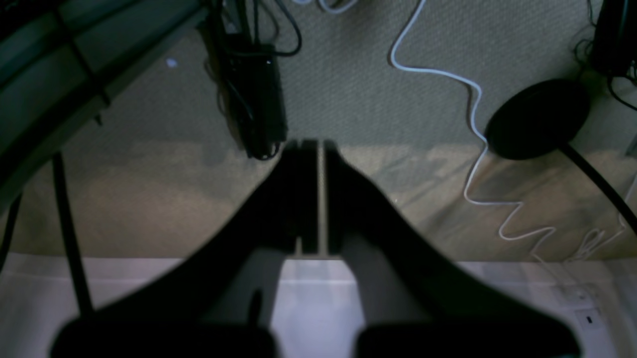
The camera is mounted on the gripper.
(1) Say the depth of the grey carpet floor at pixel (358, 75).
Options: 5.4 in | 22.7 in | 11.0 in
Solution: 22.7 in
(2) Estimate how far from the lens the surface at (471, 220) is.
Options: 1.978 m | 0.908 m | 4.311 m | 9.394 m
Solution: 0.908 m
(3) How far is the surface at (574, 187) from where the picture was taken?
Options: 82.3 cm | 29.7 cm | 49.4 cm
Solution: 82.3 cm
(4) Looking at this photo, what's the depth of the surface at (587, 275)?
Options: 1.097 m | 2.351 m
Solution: 1.097 m
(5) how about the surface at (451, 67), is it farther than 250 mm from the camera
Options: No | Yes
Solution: Yes
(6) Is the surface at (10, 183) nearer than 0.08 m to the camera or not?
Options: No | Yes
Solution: No
